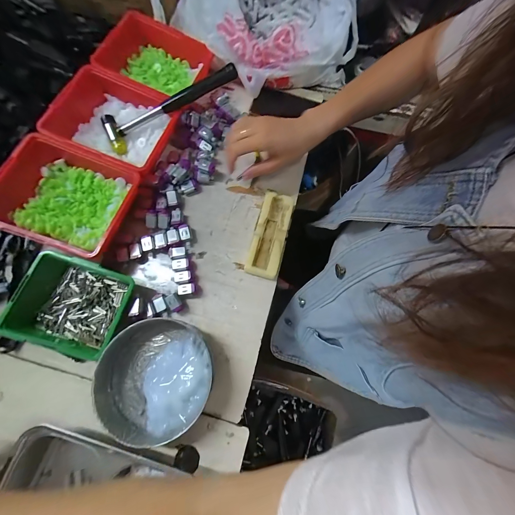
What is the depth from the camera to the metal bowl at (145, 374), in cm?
29.6
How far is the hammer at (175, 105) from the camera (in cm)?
37.8
